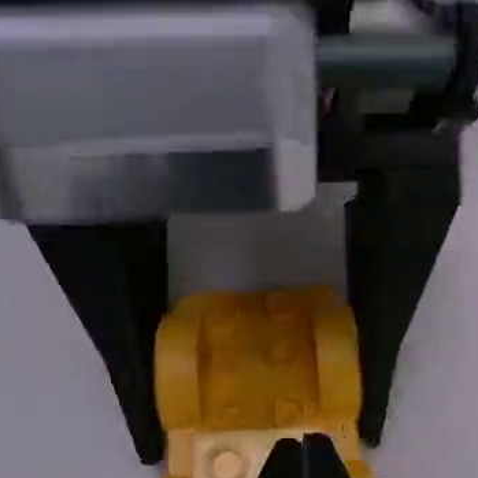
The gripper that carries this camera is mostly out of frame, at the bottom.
<question>Is the orange-yellow wheeled block assembly within 4 cm of the gripper's line of approach?</question>
<answer>Yes.</answer>
<question>find the forward offset of the orange-yellow wheeled block assembly from the fingertips along the tool axis</question>
<answer>5.2 cm.</answer>
